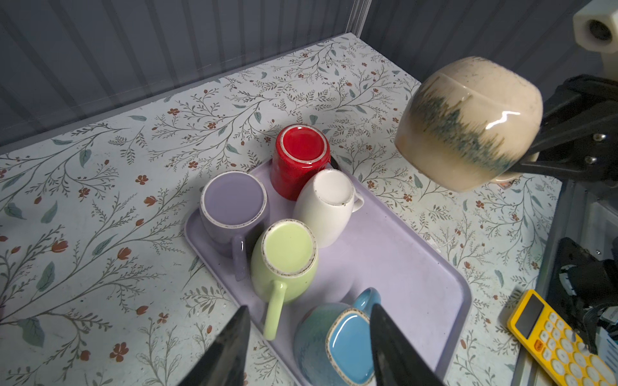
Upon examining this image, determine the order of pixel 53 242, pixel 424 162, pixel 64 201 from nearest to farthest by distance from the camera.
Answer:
pixel 424 162 < pixel 53 242 < pixel 64 201

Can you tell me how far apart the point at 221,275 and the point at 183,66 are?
41.2cm

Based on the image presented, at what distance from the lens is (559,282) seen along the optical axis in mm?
378

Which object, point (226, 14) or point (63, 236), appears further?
point (226, 14)

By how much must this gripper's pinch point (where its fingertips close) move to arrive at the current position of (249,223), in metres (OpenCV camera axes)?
(-0.066, -0.020, 0.148)

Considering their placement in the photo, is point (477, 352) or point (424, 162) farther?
point (477, 352)

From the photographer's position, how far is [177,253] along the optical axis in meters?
0.294

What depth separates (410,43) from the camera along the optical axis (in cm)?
64.9

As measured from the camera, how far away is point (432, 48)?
2.023 ft

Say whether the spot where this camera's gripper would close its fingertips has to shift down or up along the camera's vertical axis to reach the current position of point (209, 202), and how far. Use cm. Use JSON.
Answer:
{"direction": "up", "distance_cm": 4.1}

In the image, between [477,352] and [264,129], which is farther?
[264,129]

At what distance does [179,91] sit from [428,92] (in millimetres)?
458

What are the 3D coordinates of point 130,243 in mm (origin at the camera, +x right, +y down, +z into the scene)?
(-239, 63, 289)

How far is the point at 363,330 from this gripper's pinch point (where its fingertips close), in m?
0.130

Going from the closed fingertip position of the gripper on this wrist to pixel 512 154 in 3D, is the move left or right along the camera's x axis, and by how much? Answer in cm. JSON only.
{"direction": "right", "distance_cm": 16.3}

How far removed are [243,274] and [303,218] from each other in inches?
3.72

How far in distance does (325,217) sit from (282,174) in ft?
0.326

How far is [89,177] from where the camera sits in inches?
12.64

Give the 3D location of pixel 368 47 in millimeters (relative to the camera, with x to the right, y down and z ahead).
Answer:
(188, -433, 687)

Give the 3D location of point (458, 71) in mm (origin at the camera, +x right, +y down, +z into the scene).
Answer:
(123, -93, 178)

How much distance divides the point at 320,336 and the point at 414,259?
0.744 ft

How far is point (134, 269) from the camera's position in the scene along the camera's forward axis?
0.276 m

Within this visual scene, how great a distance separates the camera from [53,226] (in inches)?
11.08

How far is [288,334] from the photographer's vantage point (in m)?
0.271

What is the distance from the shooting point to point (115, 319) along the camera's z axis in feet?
0.815

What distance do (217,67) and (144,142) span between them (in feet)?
0.812

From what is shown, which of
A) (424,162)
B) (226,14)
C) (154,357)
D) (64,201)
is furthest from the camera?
(226,14)
